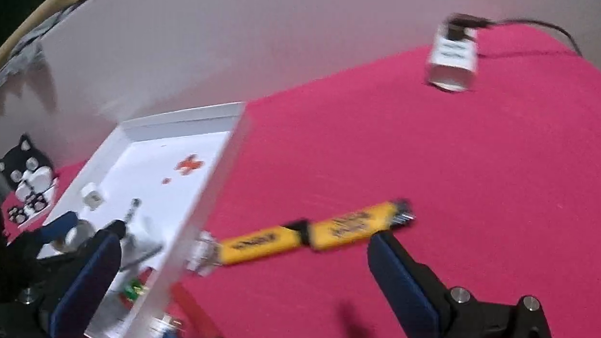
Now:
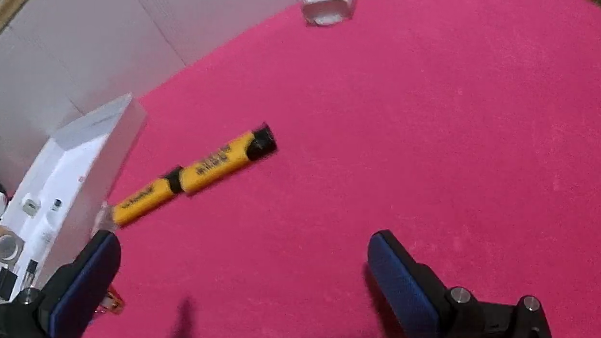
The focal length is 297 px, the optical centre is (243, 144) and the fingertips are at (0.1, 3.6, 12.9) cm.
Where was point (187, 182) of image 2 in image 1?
[320, 241]
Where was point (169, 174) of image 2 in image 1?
[296, 224]
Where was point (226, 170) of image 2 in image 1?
[362, 237]
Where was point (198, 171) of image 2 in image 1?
[332, 232]
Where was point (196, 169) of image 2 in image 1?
[331, 229]
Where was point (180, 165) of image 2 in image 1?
[310, 219]
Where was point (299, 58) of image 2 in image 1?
[424, 122]
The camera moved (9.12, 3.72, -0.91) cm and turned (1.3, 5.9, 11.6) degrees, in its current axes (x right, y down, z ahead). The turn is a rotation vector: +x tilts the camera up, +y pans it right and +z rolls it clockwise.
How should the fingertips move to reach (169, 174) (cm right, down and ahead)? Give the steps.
In image 1: (296, 224)
Lens distortion: small
Corrected for the turn = (296, 224) rotated by (-1.3, -5.9, -11.6) degrees = (281, 221)
Disparity in x = 281 - 169 = 112 px
Pixels from centre = 281 - 243 = 38 px
Depth = (focal length × move right - pixels from centre × move ahead) / disparity = (297 × 9.12 - 38 × (-0.91)) / 112 = (2708.64 - (-34.58)) / 112 = 2743.22 / 112 = 24.5 cm
Right of the camera ≈ -6.3 cm
Down from the camera ≈ 2.5 cm
From the fingertips = (right, down, depth) - fingertips = (-6.3, 2.5, 24.5) - (0.1, 3.6, 12.9) = (-6.4, -1.1, 11.6) cm
Would closing now pinch that exact spot? no
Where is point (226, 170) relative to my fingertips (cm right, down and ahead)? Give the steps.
In image 1: (362, 237)
Lens distortion: too large to triangulate
Depth ≈ 21.4 cm
Right of the camera = (x - centre x) × depth / focal length = (226 - 243) × 21.4 / 297 = -1.2 cm
Down from the camera = (y - centre y) × depth / focal length = (170 - 144) × 21.4 / 297 = 1.9 cm
From the fingertips = (right, down, depth) - fingertips = (-1.2, 1.9, 21.4) - (0.1, 3.6, 12.9) = (-1.3, -1.7, 8.5) cm
Would closing now pinch that exact spot? no
